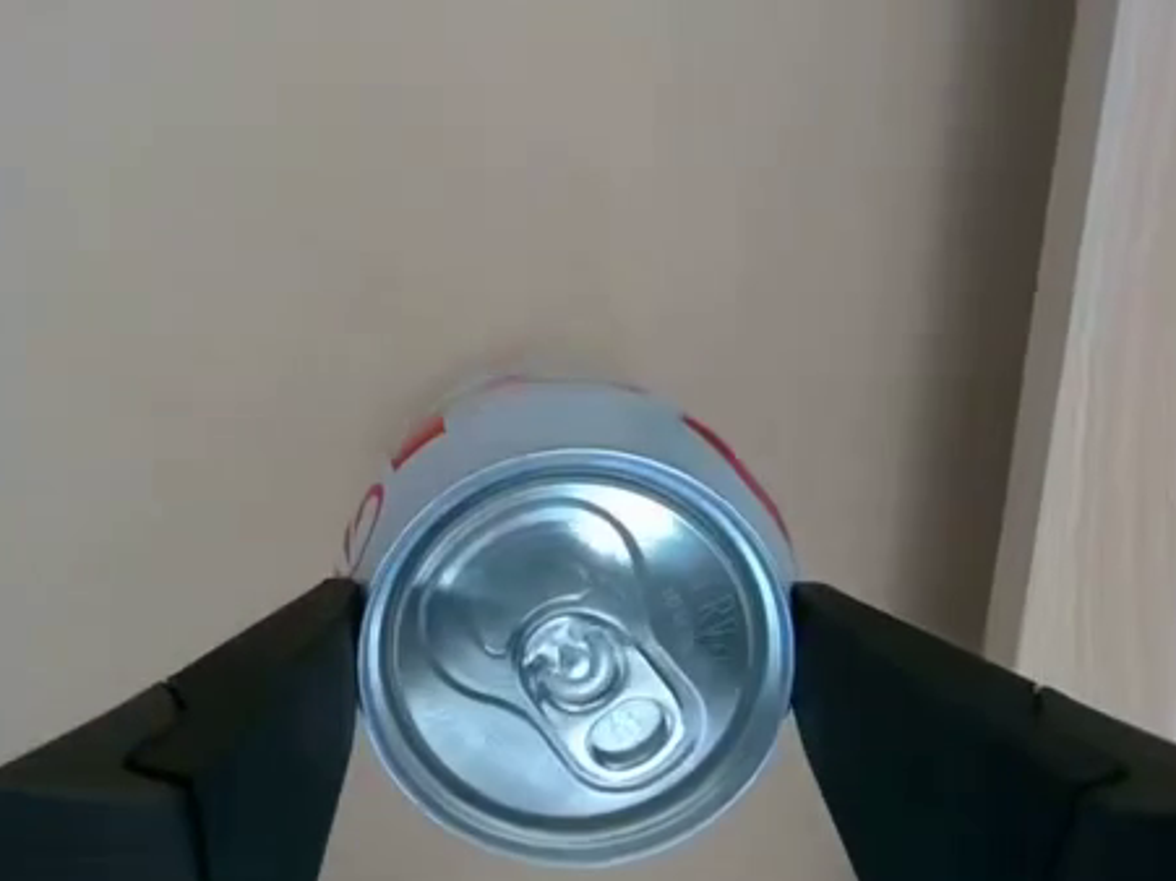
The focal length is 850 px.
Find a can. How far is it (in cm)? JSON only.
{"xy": [569, 548], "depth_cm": 10.0}
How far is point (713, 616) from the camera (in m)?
0.101
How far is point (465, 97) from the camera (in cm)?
18.7
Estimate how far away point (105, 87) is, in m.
0.179
